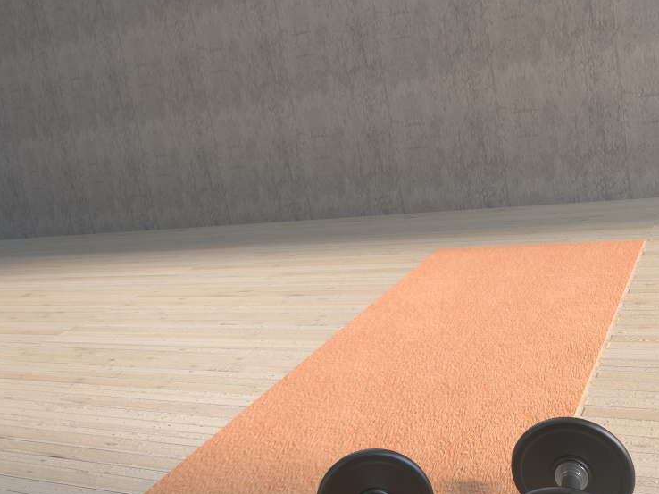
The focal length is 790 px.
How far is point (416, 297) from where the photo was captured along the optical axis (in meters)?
2.45

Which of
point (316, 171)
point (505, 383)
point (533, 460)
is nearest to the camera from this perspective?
point (533, 460)

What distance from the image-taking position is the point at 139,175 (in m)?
4.42

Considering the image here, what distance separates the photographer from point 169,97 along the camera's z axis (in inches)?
165

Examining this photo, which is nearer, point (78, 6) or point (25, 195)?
point (78, 6)

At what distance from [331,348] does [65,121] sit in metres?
3.06

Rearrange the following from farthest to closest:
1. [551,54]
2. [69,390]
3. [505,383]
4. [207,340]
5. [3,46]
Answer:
[3,46] → [551,54] → [207,340] → [69,390] → [505,383]

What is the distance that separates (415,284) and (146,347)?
876 mm

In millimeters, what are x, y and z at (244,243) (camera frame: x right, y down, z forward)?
(-400, -17, 3699)

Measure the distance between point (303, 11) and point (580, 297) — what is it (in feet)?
6.94

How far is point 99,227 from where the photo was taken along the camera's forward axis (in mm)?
4668

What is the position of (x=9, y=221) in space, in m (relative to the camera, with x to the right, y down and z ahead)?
(-2.06, -0.17, 5.01)

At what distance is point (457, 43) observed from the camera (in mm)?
3437

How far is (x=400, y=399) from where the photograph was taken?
175 cm

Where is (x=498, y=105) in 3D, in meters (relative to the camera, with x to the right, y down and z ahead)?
(0.73, -0.61, 3.43)

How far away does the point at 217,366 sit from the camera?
84.3 inches

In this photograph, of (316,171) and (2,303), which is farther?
(316,171)

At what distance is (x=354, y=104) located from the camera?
12.2 feet

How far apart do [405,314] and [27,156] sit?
10.9 feet

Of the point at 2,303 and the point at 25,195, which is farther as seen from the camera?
the point at 25,195

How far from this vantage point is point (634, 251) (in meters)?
2.56

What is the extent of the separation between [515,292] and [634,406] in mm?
802

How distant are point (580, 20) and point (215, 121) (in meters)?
1.86
